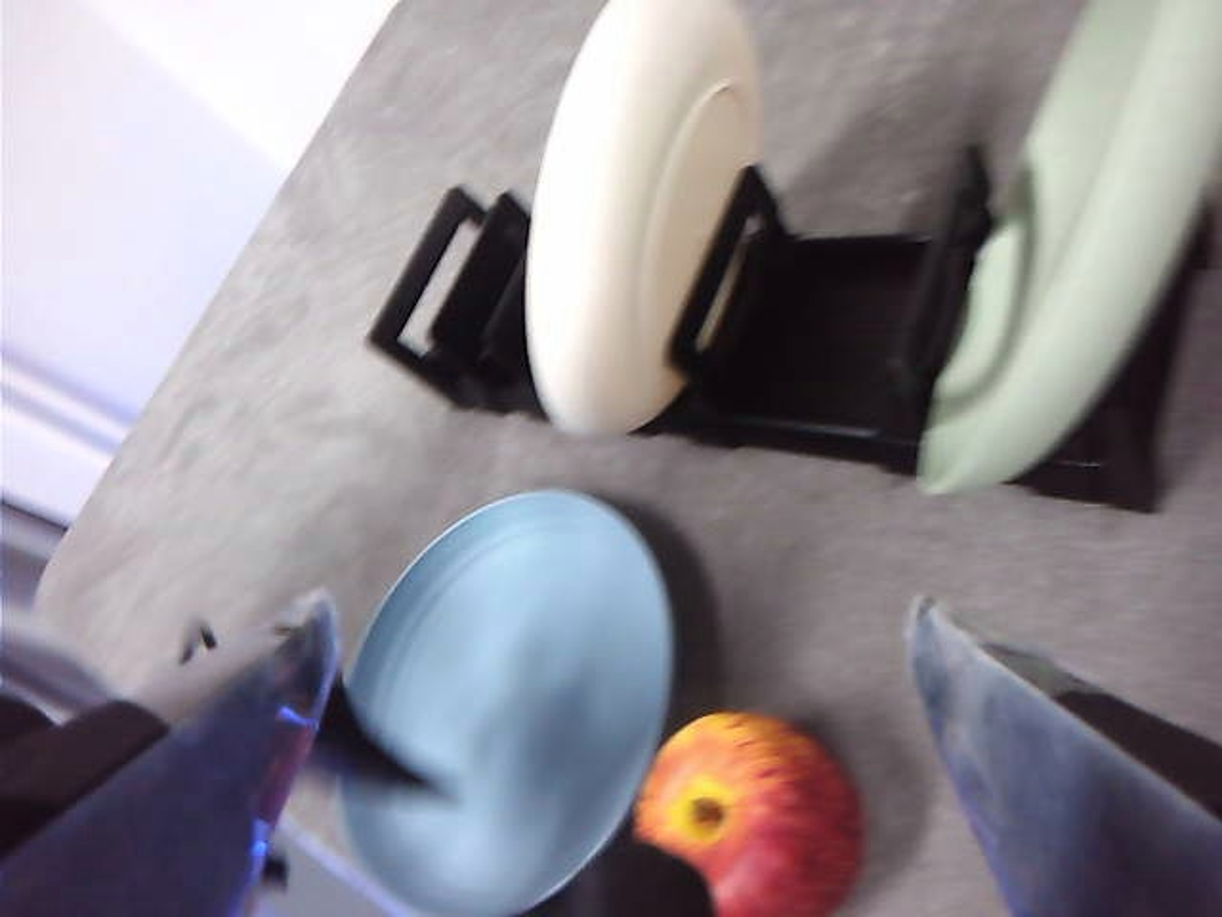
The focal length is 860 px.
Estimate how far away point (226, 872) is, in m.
0.10
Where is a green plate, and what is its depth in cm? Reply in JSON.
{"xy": [1070, 251], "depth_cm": 19.7}
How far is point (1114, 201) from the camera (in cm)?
18.8
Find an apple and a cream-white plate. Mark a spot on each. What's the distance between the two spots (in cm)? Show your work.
Apple: pixel (755, 805), depth ~ 27.1 cm
Cream-white plate: pixel (631, 213), depth ~ 29.7 cm
Offset across the image ~ 19.8 cm
Depth offset = 29.7 - 27.1 = 2.6 cm
Distance = sqrt(offset across the image**2 + depth offset**2) = sqrt(19.8**2 + 2.6**2) = 20.0 cm
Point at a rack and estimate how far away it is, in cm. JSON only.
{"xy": [841, 365], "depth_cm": 40.3}
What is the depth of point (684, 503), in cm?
42.1
